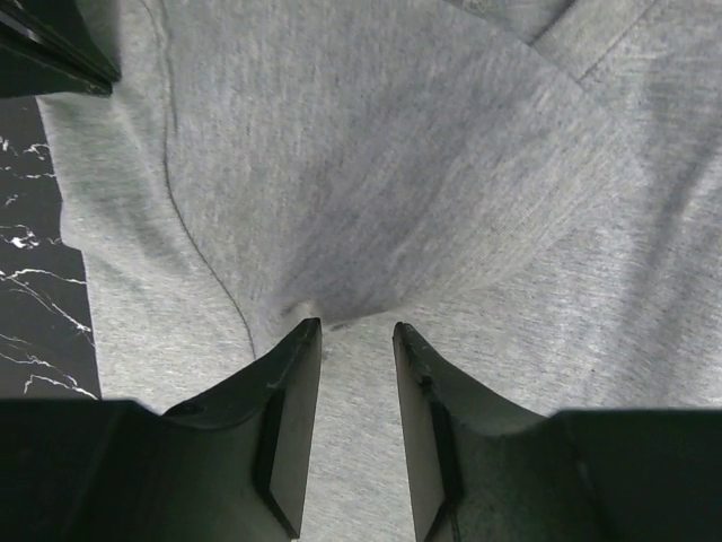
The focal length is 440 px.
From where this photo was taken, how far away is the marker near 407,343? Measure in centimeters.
No marker visible.
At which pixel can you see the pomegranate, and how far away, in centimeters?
Pomegranate not found.
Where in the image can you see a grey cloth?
395,169
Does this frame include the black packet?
No.
